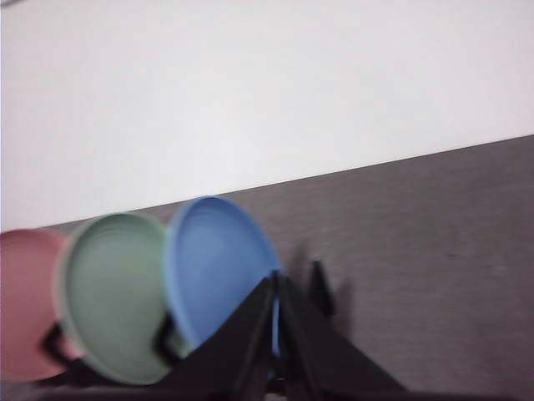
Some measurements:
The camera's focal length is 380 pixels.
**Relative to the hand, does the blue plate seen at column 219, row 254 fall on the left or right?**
left

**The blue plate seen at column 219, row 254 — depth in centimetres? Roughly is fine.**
43

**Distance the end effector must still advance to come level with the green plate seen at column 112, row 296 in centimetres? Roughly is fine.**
25

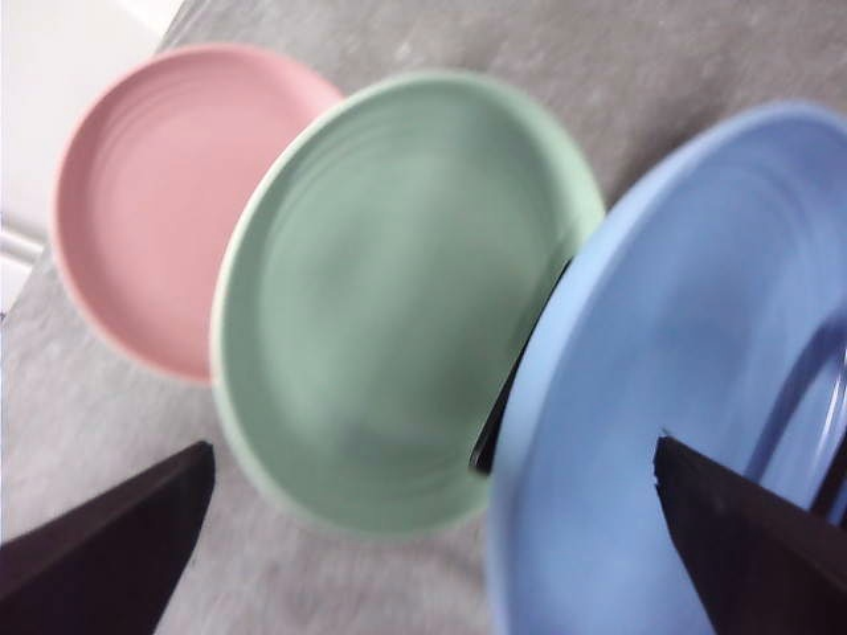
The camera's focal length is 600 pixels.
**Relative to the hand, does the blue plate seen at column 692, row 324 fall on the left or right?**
right

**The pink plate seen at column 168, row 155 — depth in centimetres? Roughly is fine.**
36

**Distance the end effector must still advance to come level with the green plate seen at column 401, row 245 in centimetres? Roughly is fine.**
15

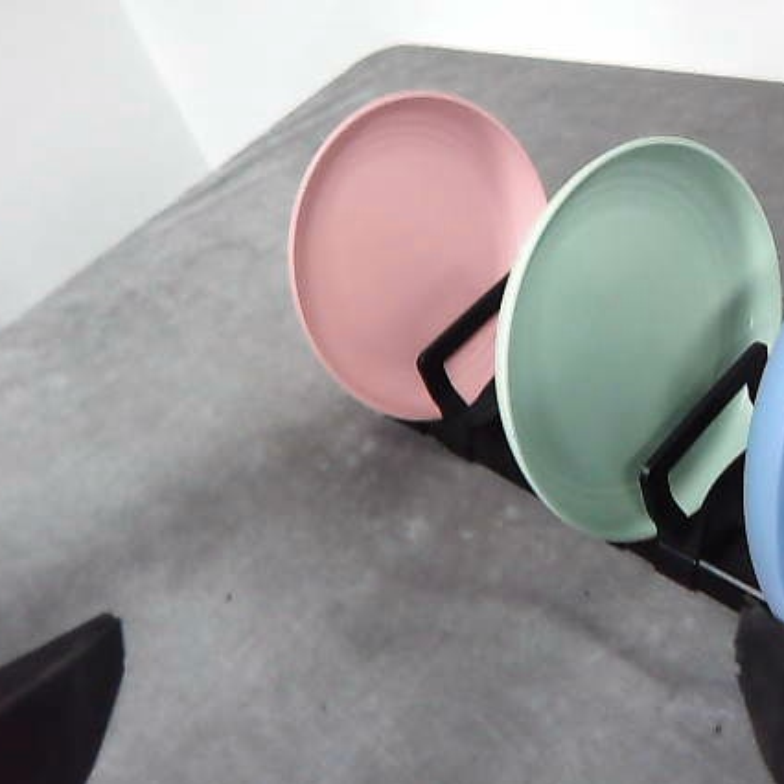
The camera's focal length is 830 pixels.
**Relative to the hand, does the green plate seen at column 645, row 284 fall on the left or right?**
right

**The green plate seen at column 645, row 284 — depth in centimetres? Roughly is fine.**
43

